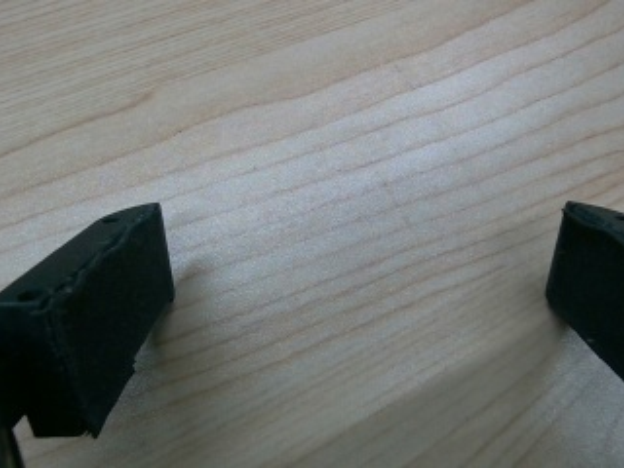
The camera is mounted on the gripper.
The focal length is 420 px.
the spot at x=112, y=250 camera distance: 7.2cm.
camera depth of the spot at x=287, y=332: 9.7cm.
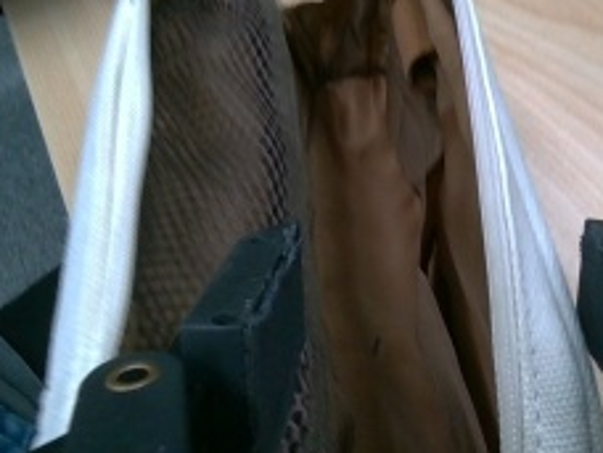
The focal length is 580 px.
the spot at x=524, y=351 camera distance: 8.5cm.
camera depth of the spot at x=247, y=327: 7.1cm.
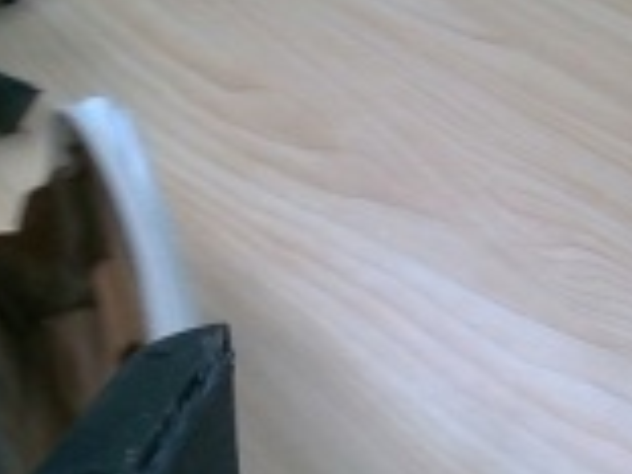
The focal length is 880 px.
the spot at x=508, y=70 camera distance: 38.5cm.
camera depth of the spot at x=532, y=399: 27.6cm.
